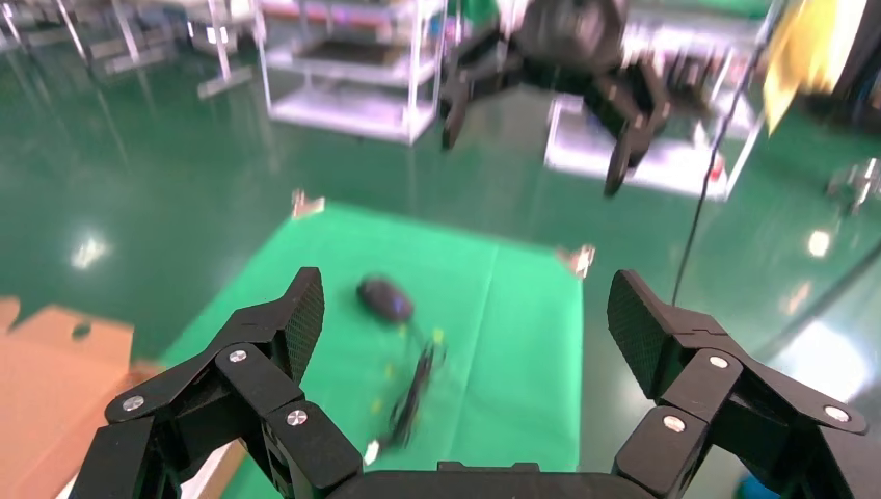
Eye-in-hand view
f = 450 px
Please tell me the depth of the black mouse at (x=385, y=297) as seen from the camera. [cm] It's about 64.8 centimetres away.
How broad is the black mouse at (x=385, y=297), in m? 0.054 metres
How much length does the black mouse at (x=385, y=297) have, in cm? Probably 9.4 centimetres.
